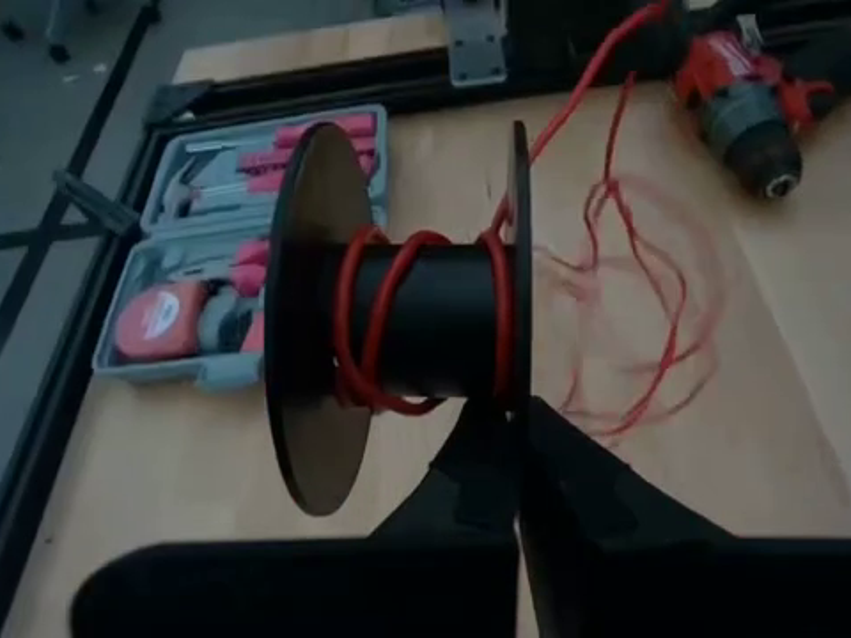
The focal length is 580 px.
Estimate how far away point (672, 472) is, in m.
0.32
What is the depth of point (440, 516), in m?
0.06
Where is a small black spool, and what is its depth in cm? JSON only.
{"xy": [437, 346], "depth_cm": 10.8}
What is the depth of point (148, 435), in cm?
37.9
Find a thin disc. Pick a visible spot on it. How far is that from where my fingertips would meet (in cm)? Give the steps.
Where the fingertips would meet: pixel (519, 424), depth ≈ 11.0 cm
Thin disc: pixel (318, 427), depth ≈ 10.8 cm
Forward = object depth − fingertip depth = 10.8 − 11.0 = -0.2 cm
Right of the fingertips ≈ -3.8 cm
Down from the fingertips ≈ 0.0 cm
Straight-line distance = √(forward² + right² + down²) = √((-0.2)² + (-3.8)² + 0.0²) = 3.8 cm
